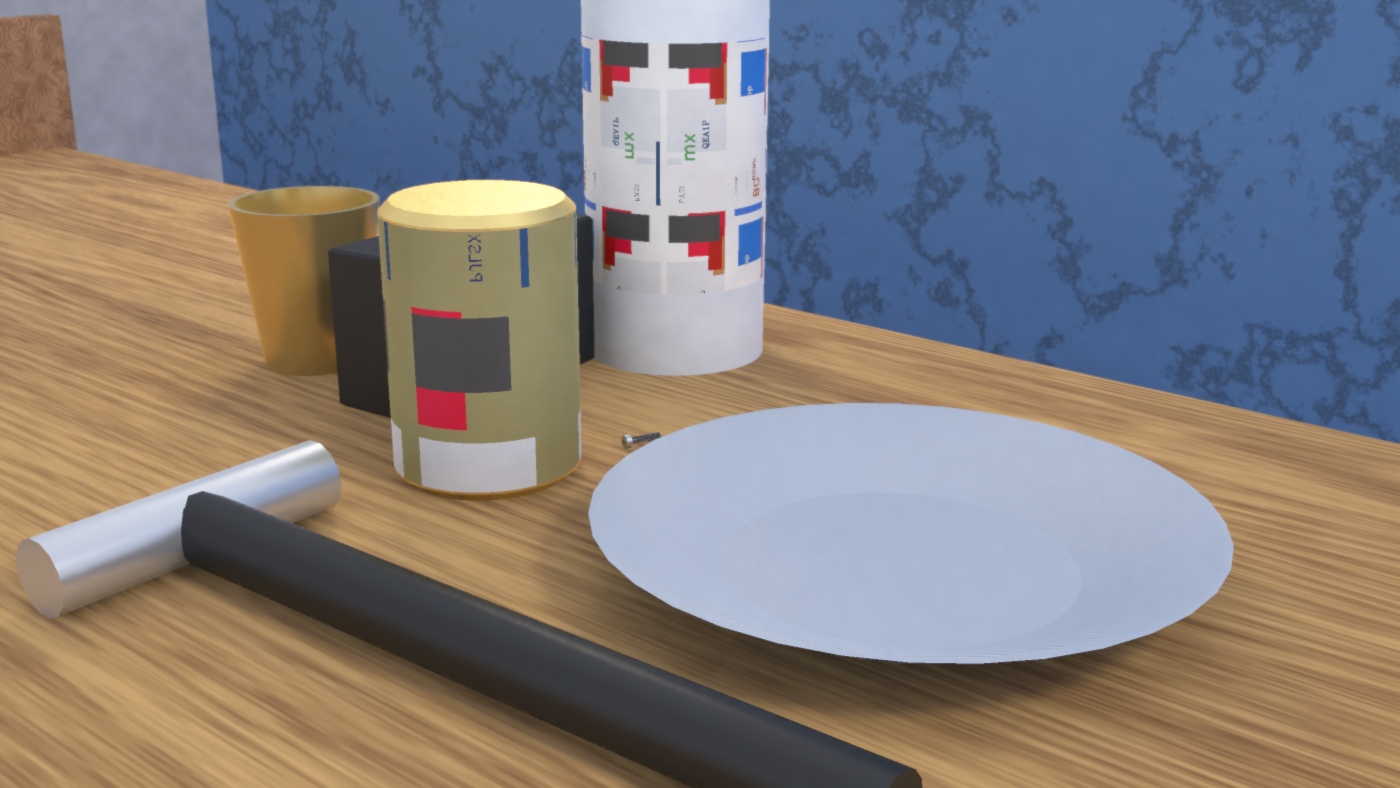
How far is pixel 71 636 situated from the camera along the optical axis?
459 mm

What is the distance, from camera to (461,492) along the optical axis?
1.826ft

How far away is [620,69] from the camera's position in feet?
2.183

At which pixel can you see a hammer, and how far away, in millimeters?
(434,626), 424 millimeters

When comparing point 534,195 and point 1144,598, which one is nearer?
point 1144,598

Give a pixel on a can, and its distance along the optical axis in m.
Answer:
(482, 337), 0.537 m

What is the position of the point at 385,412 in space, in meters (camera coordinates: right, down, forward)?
(-0.138, 0.008, 0.646)

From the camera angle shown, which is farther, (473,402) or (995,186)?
(995,186)

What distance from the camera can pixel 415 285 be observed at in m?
0.535

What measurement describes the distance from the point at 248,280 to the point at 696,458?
0.865 ft

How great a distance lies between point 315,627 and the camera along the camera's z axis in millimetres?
466

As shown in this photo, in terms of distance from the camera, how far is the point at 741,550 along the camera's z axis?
51.2 cm

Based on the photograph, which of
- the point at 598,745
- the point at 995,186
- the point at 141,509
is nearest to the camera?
the point at 598,745

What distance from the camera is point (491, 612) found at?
1.383 feet

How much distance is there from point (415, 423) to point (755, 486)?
13.0 centimetres

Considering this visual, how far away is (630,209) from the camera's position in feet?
2.244

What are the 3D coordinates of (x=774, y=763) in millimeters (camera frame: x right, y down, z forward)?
(18, 89, 357)

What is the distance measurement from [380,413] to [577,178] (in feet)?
1.694

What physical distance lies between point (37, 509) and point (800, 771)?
1.113 feet
